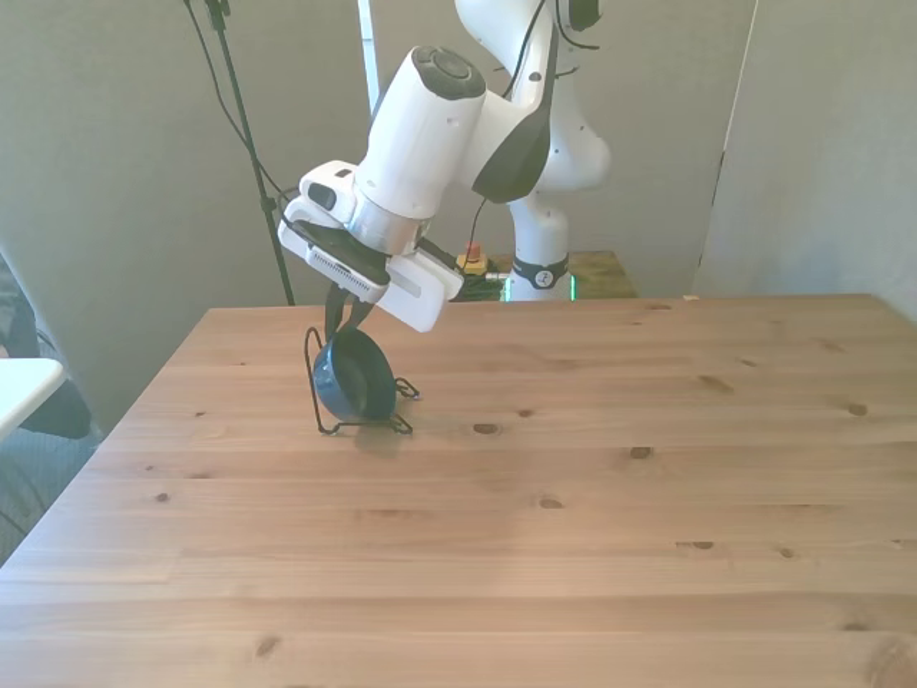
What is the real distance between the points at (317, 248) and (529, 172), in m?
0.24
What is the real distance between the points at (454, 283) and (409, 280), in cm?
4.8
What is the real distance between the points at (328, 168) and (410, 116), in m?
0.14
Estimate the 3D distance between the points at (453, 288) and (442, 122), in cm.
17.5
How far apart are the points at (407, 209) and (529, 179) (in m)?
0.14
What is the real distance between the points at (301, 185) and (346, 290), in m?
0.13
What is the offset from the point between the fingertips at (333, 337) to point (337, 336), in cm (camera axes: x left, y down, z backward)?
-0.9, -0.1, 1.9
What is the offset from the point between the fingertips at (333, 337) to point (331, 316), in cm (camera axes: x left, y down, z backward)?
-0.6, -2.5, 3.3
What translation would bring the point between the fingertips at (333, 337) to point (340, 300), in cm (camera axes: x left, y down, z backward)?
-1.9, -4.2, 5.0
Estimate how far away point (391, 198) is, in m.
0.51
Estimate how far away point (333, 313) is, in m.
0.65
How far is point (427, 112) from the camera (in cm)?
46.0
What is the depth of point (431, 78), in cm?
45.5
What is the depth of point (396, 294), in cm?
59.8
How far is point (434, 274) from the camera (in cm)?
57.2
